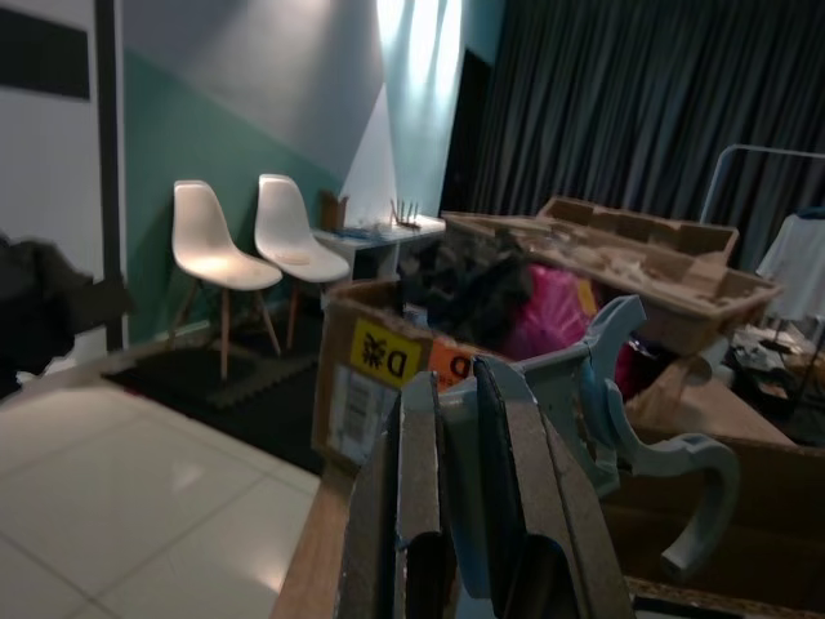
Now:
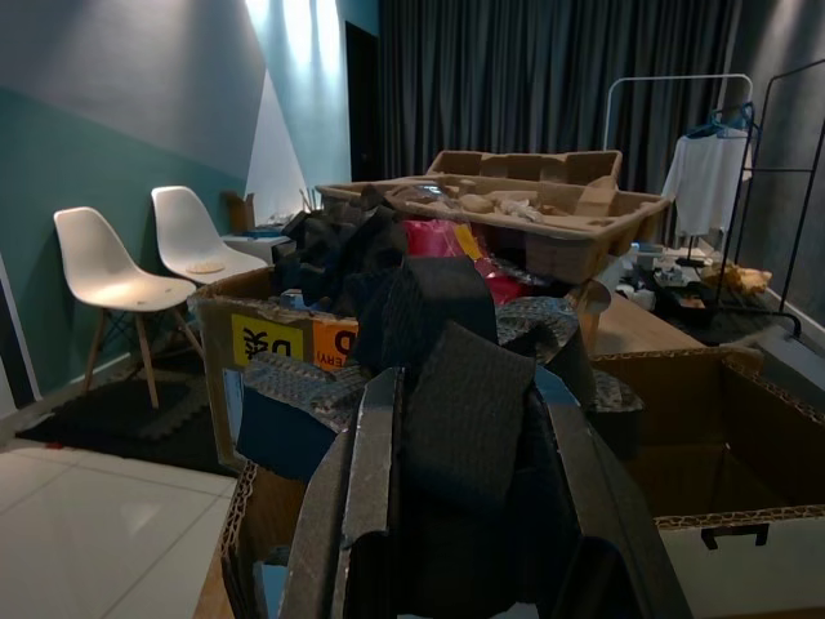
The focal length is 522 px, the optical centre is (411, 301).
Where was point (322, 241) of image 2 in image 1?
[451, 270]
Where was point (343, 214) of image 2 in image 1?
[479, 251]
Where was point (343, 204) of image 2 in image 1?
[479, 241]
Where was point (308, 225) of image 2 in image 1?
[440, 252]
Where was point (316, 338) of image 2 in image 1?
[433, 357]
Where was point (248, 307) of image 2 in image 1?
[374, 316]
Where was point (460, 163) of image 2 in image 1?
[571, 212]
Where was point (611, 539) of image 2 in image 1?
on the gripper
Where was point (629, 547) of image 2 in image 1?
on the gripper
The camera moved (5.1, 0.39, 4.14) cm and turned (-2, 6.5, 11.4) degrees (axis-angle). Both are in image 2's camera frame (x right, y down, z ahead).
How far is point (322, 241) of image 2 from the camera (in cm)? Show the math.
Match in image 1: (451, 270)
Lens distortion: small
Without the rotation = (451, 270) rotated by (2, -6.5, -11.4) degrees = (383, 250)
Parallax in x = 383 - 322 = 61 px
Pixels from centre = 383 - 411 = -28 px
Depth = (focal length × move right - pixels from centre × move ahead) / parallax = (522 × 5.1 - (-28) × 4.14) / 61 = (2662.2 - (-115.92)) / 61 = 2778.12 / 61 = 45.5 cm
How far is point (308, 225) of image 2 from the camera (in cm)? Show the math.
Match in image 1: (440, 252)
Lens distortion: small
Without the rotation = (440, 252) rotated by (2, -6.5, -11.4) degrees = (369, 235)
Parallax in x = 369 - 308 = 61 px
Pixels from centre = 369 - 411 = -42 px
Depth = (focal length × move right - pixels from centre × move ahead) / parallax = (522 × 5.1 - (-42) × 4.14) / 61 = (2662.2 - (-173.88)) / 61 = 2836.08 / 61 = 46.5 cm
